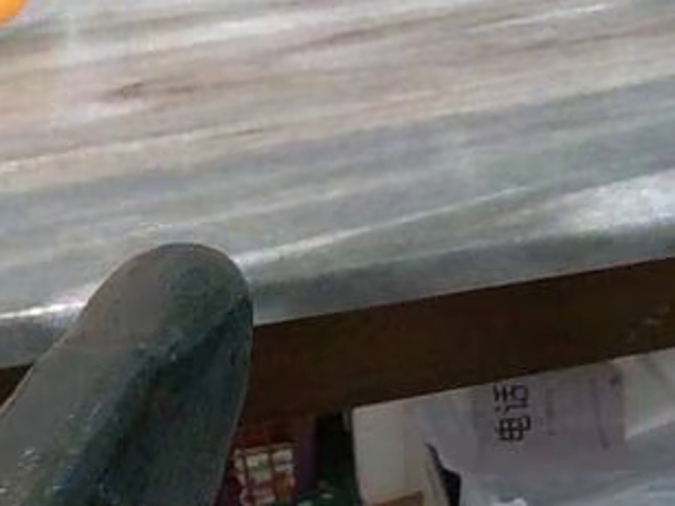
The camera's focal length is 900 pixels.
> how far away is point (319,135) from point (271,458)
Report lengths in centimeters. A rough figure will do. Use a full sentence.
The direct distance between point (271,458) and point (319,135) works out to 72 cm.
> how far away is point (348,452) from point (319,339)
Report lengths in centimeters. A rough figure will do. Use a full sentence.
The direct distance between point (319,339) and point (348,452) works out to 76 cm.
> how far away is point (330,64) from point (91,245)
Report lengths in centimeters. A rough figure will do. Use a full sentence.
The direct distance between point (91,245) and point (330,64) works out to 12 cm.
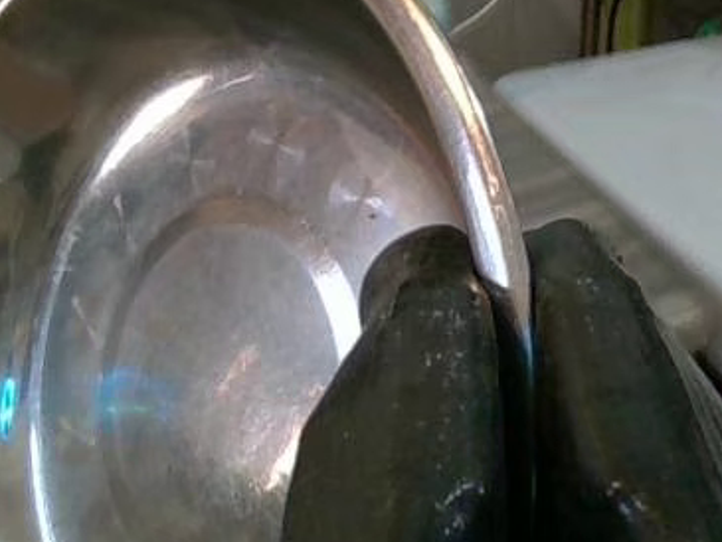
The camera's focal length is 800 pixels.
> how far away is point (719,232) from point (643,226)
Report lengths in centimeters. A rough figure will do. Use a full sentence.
The direct distance between point (643,226) and point (719,232) works out to 3 cm.
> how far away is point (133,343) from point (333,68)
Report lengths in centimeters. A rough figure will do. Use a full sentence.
The direct distance between point (333,68) and point (133,343) works out to 8 cm.
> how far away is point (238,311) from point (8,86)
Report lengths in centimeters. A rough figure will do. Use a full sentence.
The direct distance between point (8,86) and point (238,311) works out to 7 cm.
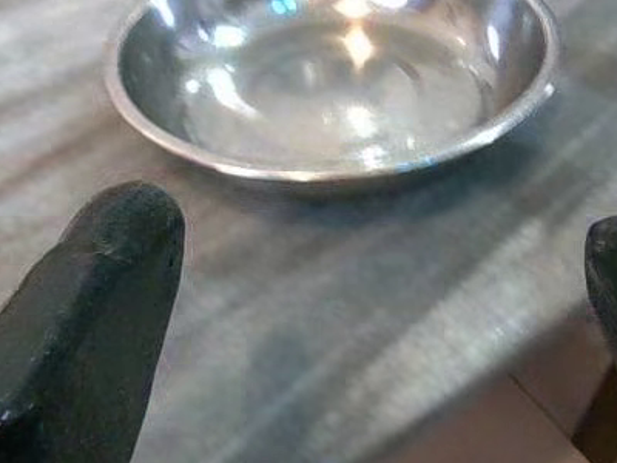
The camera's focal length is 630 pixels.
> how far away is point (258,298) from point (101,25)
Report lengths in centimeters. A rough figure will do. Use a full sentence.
The direct distance between point (101,25) and point (258,298) works out to 16 cm.
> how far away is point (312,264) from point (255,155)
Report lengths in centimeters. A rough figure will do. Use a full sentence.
The direct distance between point (255,155) and point (312,264) works out to 5 cm.
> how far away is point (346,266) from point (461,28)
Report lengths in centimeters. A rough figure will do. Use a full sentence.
The direct distance between point (461,28) and point (346,266) works out to 13 cm.
